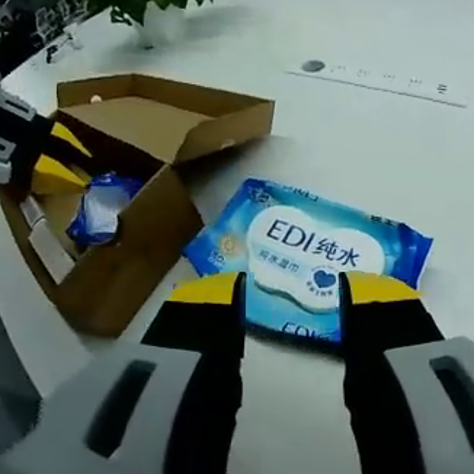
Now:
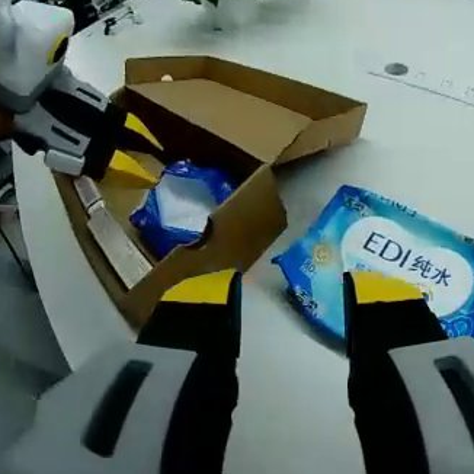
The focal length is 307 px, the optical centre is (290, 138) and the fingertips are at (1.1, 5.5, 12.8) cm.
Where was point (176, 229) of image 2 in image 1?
[101, 234]
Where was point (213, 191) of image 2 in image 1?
[130, 196]
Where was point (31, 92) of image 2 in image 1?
out of view
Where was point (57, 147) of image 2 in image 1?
out of view
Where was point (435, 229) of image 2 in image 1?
[339, 211]
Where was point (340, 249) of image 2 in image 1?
[246, 238]
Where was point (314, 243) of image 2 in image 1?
[221, 235]
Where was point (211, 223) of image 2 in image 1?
[121, 222]
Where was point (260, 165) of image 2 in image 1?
[163, 165]
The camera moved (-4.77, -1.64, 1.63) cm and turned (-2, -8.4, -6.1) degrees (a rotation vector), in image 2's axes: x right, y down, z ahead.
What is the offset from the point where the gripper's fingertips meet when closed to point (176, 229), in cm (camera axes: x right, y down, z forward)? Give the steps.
Match in image 1: (101, 234)
Lens distortion: too large to triangulate
Estimated depth ≈ 24.6 cm
Right of the camera ≈ -9.9 cm
Down from the camera ≈ 7.9 cm
Offset = (right, down, depth) - fingertips = (-9.9, 7.9, 24.6) - (1.1, 5.5, 12.8) = (-11.0, 2.4, 11.8) cm
Is that point where the fingertips would close? no
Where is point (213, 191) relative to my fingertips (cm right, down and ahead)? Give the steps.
Match in image 1: (130, 196)
Lens distortion: too large to triangulate
Estimated depth ≈ 27.6 cm
Right of the camera ≈ -7.2 cm
Down from the camera ≈ 4.9 cm
Offset = (right, down, depth) - fingertips = (-7.2, 4.9, 27.6) - (1.1, 5.5, 12.8) = (-8.3, -0.6, 14.8) cm
Is that point where the fingertips would close? no
